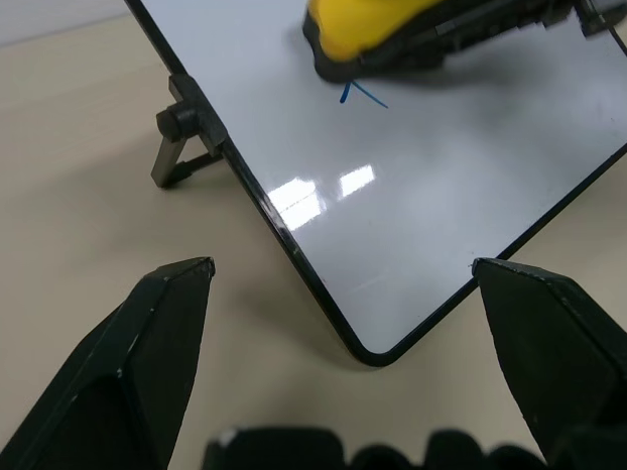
| closer one (the point at (x=311, y=407), the point at (x=497, y=151)) | point at (x=311, y=407) |
| measured distance the point at (x=311, y=407) to the point at (x=592, y=159) (inches) | 8.7 |
| the point at (x=444, y=192) ↔ the point at (x=497, y=151) distance (inches) | 1.8 |
| the point at (x=609, y=169) distance to camera (inches) | 10.1 |
| lens-to-point at (x=454, y=181) distance (inches) | 7.7 |
| the point at (x=370, y=390) z distance from camera (inches) | 6.4 |
